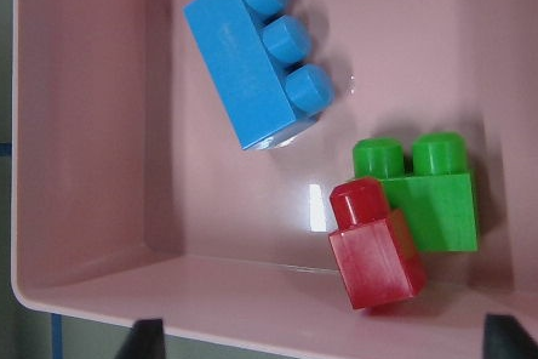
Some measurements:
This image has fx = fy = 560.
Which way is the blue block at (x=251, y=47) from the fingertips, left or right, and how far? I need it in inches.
1.1 inches to the left
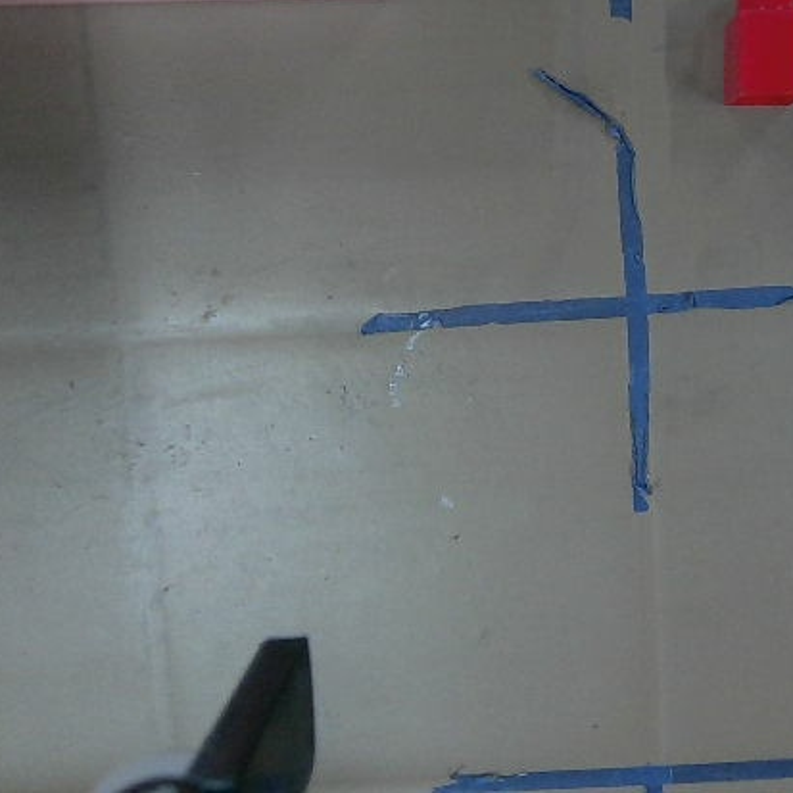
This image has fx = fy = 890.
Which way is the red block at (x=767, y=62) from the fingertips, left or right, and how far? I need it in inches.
3.8 inches to the right
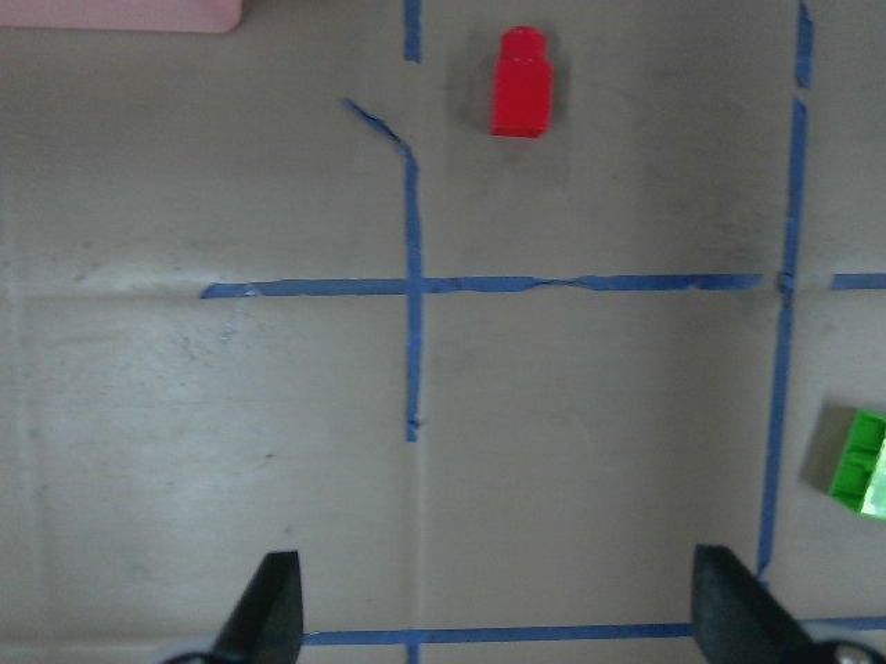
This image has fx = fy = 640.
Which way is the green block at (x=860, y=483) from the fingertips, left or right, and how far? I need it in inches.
10.2 inches to the right
